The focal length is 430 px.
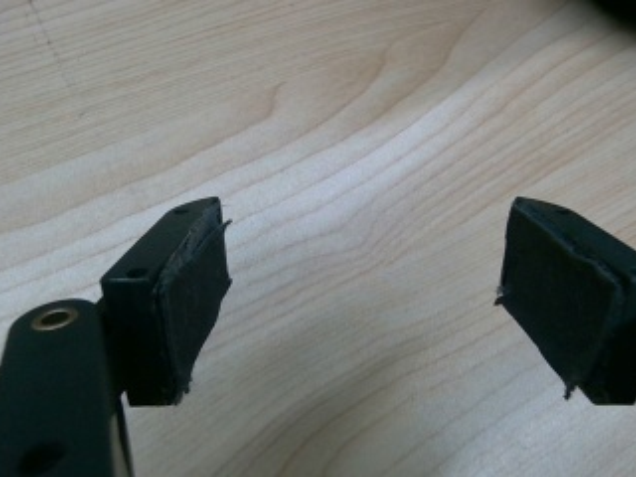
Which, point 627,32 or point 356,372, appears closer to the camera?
point 356,372

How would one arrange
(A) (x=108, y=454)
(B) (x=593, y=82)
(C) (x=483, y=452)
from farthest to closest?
(B) (x=593, y=82) > (C) (x=483, y=452) > (A) (x=108, y=454)

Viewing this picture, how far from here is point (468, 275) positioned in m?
0.139

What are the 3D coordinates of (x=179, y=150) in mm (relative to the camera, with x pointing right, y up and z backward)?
(-49, 31, -154)

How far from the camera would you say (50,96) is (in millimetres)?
161

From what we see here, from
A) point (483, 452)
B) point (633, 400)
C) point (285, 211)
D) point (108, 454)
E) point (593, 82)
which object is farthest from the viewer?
point (593, 82)

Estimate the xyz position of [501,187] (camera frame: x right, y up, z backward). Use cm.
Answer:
(6.8, 1.9, -15.5)

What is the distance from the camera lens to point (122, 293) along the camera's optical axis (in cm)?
7.1

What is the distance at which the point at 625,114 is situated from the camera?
17.6 cm

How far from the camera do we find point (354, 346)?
0.416ft

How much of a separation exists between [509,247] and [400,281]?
1.81 inches

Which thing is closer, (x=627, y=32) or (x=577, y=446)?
(x=577, y=446)

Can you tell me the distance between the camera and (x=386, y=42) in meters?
0.185

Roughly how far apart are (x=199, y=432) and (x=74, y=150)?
104mm

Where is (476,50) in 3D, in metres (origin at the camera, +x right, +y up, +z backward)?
(0.070, 0.083, -0.187)

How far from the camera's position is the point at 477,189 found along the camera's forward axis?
15.4 centimetres

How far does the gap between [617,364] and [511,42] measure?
168 millimetres

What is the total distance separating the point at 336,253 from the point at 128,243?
0.216 feet

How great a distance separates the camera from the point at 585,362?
7.4cm

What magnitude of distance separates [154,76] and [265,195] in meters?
0.069

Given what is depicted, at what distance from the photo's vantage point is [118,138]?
154 mm

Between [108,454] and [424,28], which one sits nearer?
[108,454]

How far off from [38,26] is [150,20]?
0.141 feet
